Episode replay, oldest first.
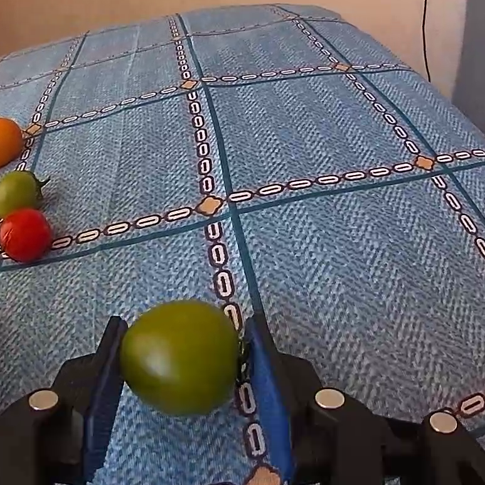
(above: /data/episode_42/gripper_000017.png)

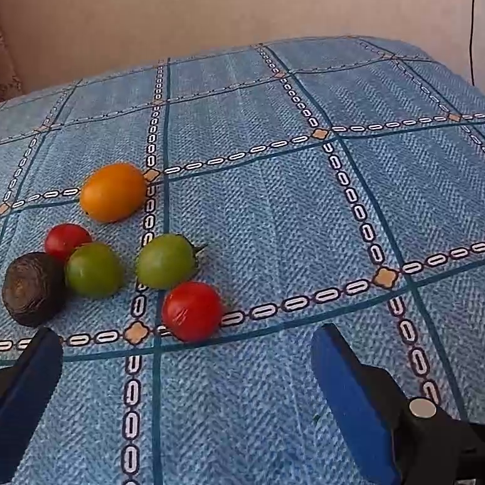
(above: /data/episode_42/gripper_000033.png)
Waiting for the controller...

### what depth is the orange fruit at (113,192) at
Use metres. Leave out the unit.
0.23

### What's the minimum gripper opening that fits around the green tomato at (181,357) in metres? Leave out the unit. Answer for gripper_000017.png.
0.03

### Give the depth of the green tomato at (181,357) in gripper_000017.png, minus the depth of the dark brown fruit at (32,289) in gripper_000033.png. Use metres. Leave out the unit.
-0.10

